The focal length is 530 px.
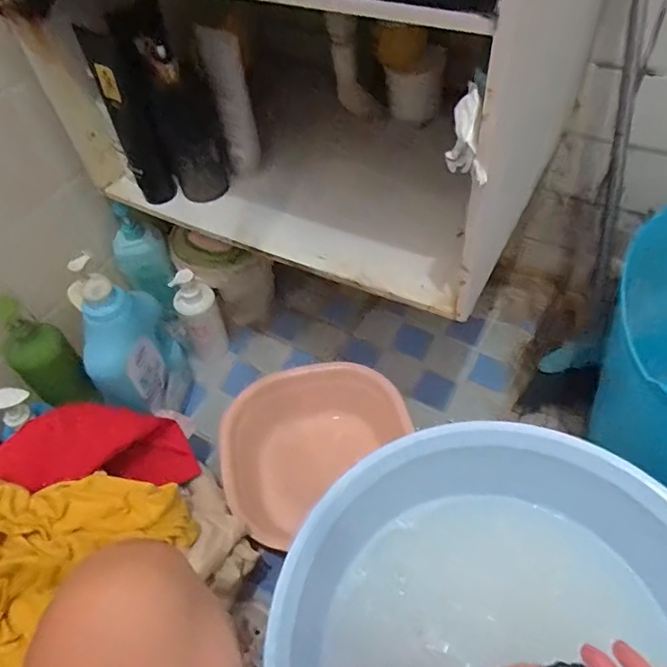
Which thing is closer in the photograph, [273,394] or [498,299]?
[273,394]

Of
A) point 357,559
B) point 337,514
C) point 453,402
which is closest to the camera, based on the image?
point 337,514

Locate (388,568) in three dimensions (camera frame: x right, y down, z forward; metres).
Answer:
(0.057, 0.242, 0.545)

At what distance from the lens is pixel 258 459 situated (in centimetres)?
82.3

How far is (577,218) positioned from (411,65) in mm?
429

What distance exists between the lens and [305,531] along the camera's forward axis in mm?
478

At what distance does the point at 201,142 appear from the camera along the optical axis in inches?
28.86

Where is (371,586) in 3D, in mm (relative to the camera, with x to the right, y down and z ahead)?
(39, 256, 533)

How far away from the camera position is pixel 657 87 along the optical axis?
762 mm

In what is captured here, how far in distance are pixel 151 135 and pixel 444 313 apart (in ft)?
1.53

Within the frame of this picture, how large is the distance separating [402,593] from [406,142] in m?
0.61

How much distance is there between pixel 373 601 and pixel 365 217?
546mm

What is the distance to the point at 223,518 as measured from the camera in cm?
66.6

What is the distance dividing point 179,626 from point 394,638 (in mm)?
255

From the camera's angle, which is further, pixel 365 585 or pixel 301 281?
pixel 301 281

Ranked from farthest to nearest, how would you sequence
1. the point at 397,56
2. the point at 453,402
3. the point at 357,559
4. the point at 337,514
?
1. the point at 453,402
2. the point at 397,56
3. the point at 357,559
4. the point at 337,514

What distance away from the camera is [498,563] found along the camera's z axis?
546 millimetres

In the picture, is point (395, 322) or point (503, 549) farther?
point (395, 322)

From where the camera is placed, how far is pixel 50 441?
0.66m

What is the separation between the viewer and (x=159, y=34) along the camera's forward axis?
0.68 metres

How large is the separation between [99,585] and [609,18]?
0.86 m

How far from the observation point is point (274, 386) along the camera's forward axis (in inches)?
32.42

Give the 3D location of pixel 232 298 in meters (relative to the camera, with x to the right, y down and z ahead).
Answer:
(-0.185, -0.064, 0.962)
